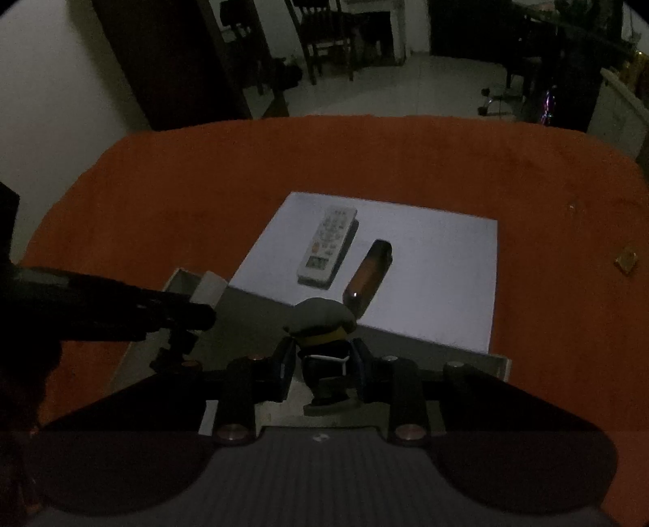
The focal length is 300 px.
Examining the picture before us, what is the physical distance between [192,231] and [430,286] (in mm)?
489

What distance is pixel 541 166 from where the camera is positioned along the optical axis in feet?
1.68

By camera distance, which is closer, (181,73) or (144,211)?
(144,211)

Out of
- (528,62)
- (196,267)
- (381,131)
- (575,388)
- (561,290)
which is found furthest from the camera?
(528,62)

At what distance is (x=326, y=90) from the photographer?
6.787ft

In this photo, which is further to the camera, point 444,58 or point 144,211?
point 444,58

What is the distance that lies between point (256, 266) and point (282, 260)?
0.142ft

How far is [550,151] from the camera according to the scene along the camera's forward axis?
1.742 ft

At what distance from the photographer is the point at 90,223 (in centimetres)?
74.2

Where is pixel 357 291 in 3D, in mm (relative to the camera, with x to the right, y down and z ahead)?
(37, 19, 391)

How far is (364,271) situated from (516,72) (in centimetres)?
161.6

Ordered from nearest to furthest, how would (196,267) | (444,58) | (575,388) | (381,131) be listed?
(575,388), (196,267), (381,131), (444,58)

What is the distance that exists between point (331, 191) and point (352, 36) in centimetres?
237.4

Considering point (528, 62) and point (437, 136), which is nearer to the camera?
point (437, 136)

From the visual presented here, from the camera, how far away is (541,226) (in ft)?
1.43

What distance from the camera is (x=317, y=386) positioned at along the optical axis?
0.415ft

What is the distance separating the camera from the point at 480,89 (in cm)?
171.8

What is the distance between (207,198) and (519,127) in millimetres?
798

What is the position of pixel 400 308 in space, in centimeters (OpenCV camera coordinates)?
(9.2, 4.1, 38.0)

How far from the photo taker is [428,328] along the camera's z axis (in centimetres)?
35.5

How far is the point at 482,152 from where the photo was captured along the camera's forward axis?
569 mm

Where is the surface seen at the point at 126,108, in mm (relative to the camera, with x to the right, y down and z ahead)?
(-1158, -964, 1256)

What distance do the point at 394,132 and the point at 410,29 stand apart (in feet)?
8.50
